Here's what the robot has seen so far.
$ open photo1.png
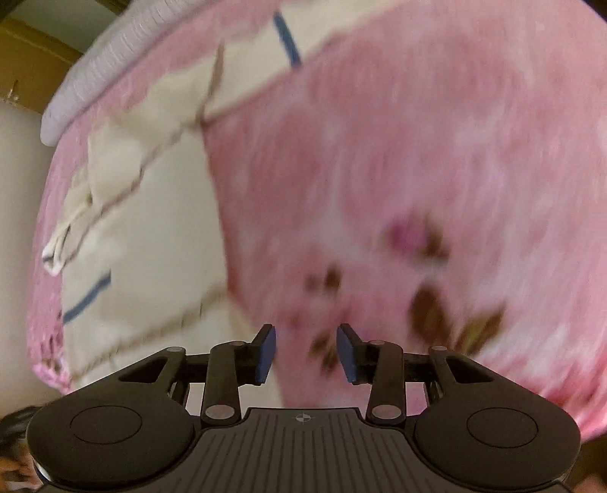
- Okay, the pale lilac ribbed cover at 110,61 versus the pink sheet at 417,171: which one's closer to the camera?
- The pink sheet
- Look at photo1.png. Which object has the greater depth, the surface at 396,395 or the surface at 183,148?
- The surface at 183,148
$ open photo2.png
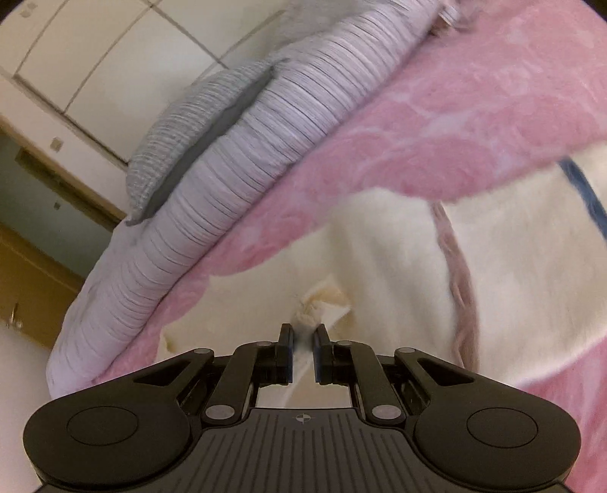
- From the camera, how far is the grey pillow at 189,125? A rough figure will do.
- 357 millimeters
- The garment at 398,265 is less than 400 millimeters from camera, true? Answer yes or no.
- Yes
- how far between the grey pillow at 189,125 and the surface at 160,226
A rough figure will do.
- 156 millimeters
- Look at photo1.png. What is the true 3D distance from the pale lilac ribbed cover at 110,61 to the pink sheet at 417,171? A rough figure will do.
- 857 millimeters
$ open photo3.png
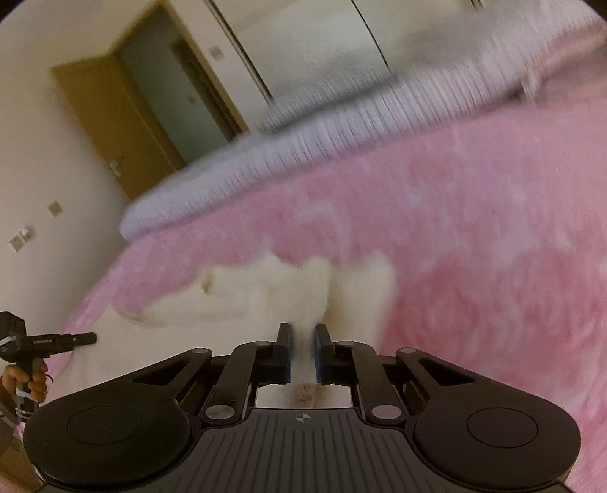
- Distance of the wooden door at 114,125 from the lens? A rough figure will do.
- 1591 millimeters
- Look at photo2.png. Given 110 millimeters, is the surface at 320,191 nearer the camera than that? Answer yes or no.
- No
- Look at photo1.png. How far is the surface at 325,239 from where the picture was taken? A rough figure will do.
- 195 millimeters
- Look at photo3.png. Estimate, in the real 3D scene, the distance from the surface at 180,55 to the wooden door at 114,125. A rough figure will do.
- 1069 millimeters
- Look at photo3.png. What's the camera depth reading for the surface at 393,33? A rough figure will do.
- 1234 millimeters
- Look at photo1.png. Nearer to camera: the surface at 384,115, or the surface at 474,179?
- The surface at 474,179
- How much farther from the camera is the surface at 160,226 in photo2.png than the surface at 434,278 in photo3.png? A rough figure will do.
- 111 millimeters
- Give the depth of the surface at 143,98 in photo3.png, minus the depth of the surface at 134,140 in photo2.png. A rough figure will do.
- 546 millimeters
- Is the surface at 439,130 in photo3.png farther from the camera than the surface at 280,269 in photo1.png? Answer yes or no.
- Yes
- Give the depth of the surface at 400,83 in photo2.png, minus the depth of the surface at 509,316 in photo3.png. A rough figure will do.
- 127 millimeters
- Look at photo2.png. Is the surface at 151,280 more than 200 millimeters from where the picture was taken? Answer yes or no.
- Yes
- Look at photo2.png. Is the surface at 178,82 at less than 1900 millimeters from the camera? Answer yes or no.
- Yes
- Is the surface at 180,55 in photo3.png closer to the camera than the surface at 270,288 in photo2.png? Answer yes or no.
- No
